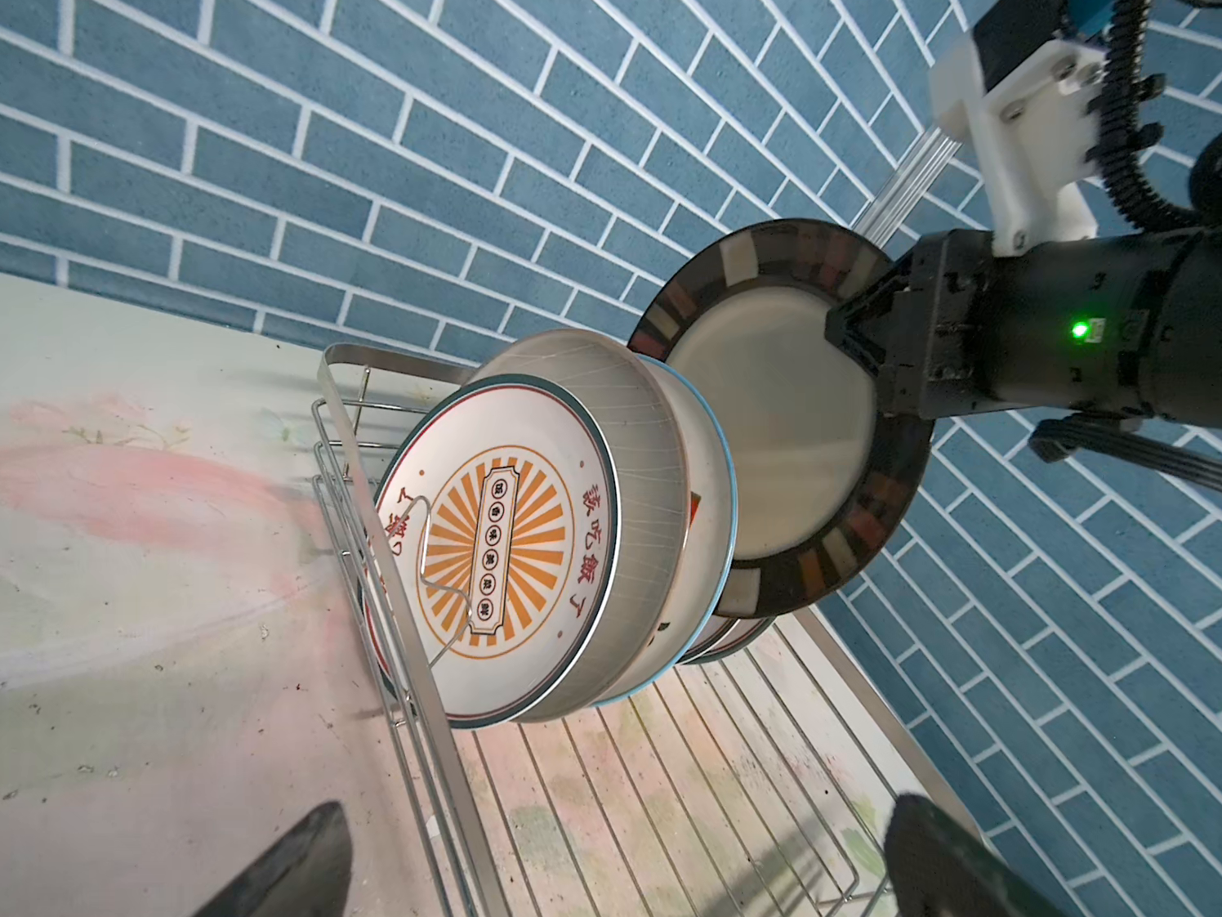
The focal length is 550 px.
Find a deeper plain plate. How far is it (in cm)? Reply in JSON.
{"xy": [831, 463], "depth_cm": 29.9}
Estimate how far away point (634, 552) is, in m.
0.261
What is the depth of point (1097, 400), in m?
0.178
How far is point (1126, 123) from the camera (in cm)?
17.5
